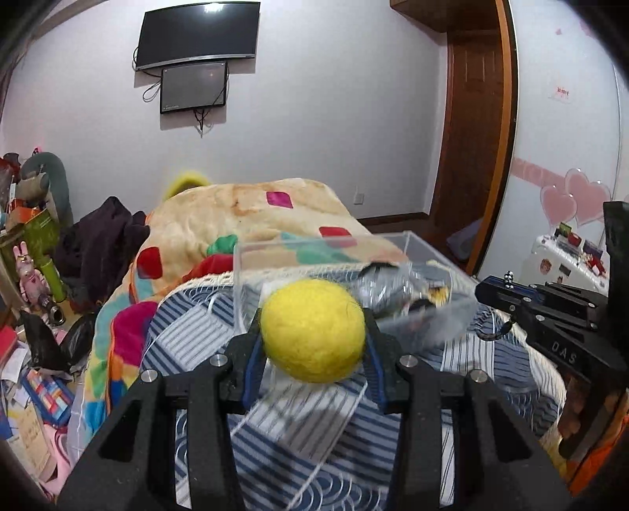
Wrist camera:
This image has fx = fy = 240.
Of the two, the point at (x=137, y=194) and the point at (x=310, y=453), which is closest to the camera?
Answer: The point at (x=310, y=453)
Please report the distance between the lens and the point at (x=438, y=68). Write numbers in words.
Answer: One hundred fifty-four centimetres
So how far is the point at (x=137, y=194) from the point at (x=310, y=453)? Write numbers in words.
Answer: One hundred fifty-nine centimetres
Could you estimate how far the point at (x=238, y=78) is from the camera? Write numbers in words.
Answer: One hundred ten centimetres
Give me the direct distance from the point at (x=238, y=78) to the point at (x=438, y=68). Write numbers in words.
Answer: One hundred eighty-one centimetres
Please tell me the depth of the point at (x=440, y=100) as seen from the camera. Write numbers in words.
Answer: One hundred seventy-one centimetres
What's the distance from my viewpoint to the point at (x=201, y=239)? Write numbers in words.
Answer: Sixty centimetres
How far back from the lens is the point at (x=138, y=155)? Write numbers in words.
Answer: One hundred seven centimetres
